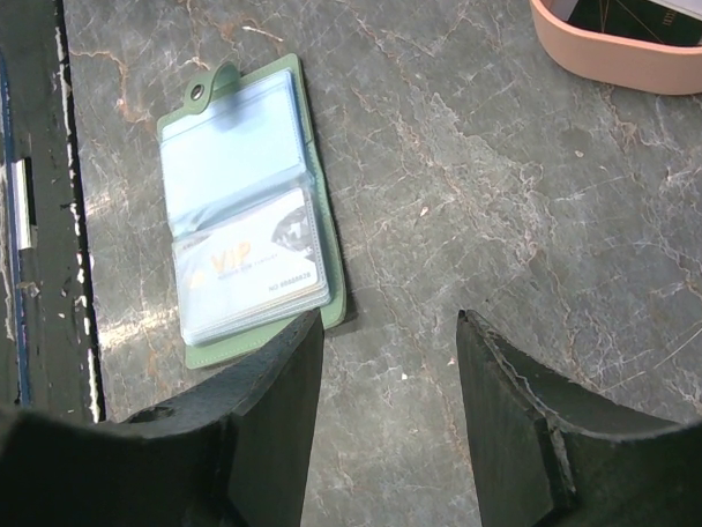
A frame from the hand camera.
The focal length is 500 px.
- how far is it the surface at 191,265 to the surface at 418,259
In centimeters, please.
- 13.0 cm.
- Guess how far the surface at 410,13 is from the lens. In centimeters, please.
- 26.1 cm.
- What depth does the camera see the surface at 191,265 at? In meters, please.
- 0.286 m.
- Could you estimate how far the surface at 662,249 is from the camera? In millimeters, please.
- 193 mm.
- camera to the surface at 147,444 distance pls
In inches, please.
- 1.8 in.
